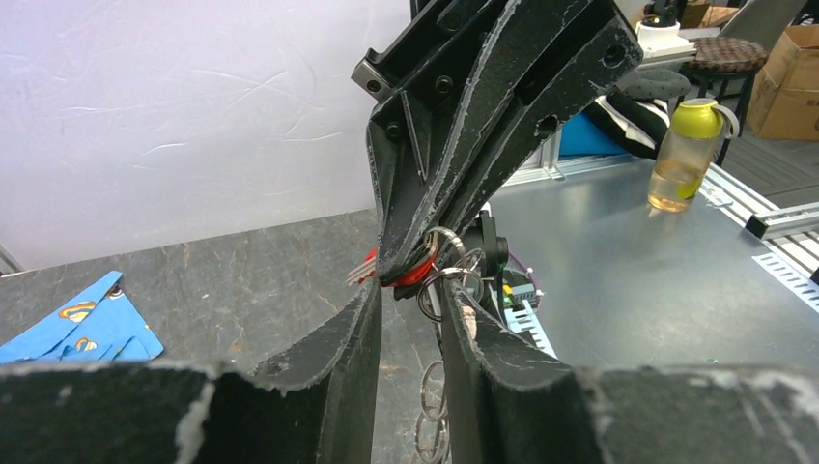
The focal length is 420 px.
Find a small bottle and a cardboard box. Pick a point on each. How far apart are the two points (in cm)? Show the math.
Small bottle: pixel (697, 128), depth ≈ 59.1 cm
Cardboard box: pixel (783, 113), depth ≈ 218.0 cm
Offset across the image ≈ 161.2 cm
Depth offset = 218.0 - 59.1 = 158.9 cm
Distance = sqrt(offset across the image^2 + depth offset^2) = sqrt(161.2^2 + 158.9^2) = 226.4 cm
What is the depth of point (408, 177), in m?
0.166
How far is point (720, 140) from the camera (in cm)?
60.4
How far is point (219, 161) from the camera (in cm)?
70.3
